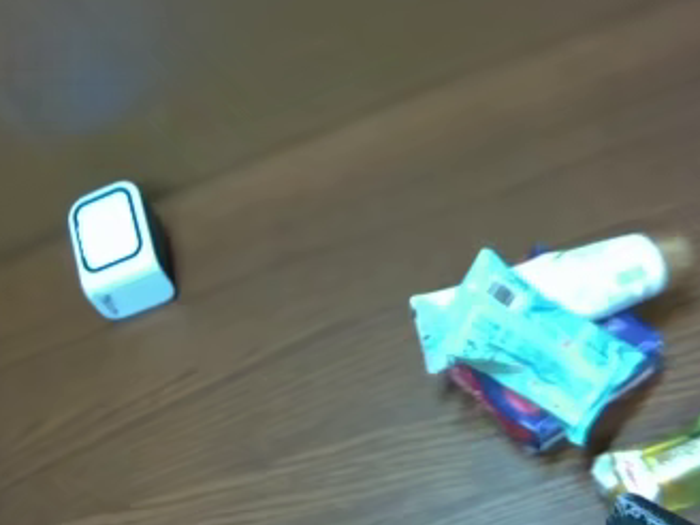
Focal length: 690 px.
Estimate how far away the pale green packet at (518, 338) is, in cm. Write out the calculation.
True span ≈ 12.5 cm
Endpoints: (455, 295), (608, 400)
Span in pixels = √((608 - 455)² + (400 - 295)²) = 186 px
Depth = focal length × true span / span in pixels = 690 × 12.5 / 186 = 46.4 cm
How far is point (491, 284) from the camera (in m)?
0.501
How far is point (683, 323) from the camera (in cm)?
54.8
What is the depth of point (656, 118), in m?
0.660
